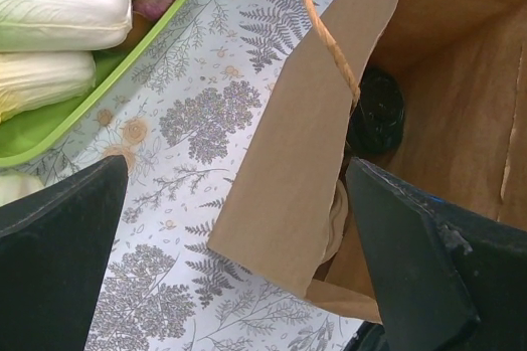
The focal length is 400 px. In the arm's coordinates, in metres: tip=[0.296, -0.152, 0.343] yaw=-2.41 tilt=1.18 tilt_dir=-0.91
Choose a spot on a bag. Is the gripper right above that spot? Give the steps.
Bag: pixel (473, 44)
Spot straight below the gripper: (191, 216)
Error right in the picture ≈ 0.220 m
Error up in the picture ≈ 0.133 m
Picture right, in the arm's axes = (cos(yaw), sin(yaw)) = (cos(-2.41), sin(-2.41)) = (-0.744, -0.668)
Picture up, in the arm's axes = (-sin(yaw), cos(yaw)) = (0.668, -0.744)
Move = error right · picture right + error up · picture up = 0.220 · (-0.744, -0.668) + 0.133 · (0.668, -0.744) = (-0.075, -0.246) m
New position = tip + move = (0.296, -0.152) + (-0.075, -0.246) = (0.221, -0.398) m
Distance to move = √((-0.075)² + (-0.246)²) = 0.257 m
Lined up (within 0.02 m)? 0.257 ≥ 0.02, so no
